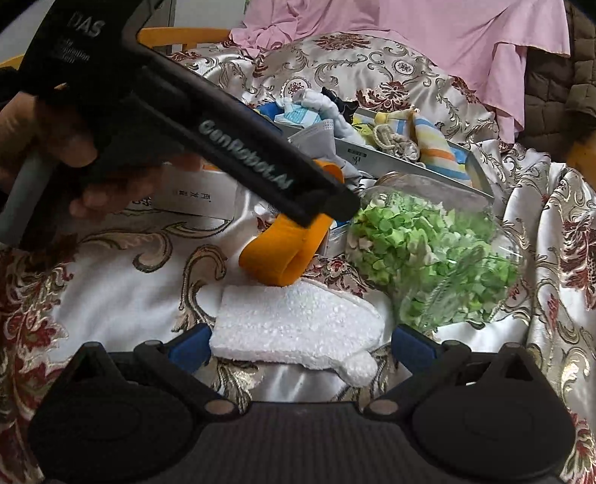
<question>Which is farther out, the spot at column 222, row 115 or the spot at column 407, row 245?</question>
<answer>the spot at column 407, row 245</answer>
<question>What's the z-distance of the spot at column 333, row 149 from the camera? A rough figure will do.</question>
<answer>10 in</answer>
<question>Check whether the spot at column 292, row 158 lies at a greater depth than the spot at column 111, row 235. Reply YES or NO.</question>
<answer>NO</answer>
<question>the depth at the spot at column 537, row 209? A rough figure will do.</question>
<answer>12 in</answer>
